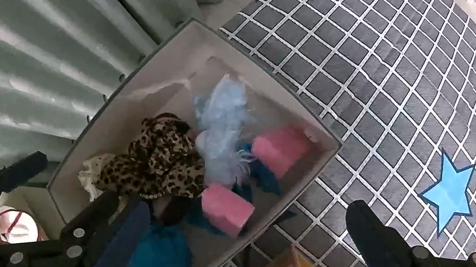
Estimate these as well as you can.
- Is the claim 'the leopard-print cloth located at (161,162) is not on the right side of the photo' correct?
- Yes.
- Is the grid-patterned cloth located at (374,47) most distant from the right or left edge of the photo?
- Left.
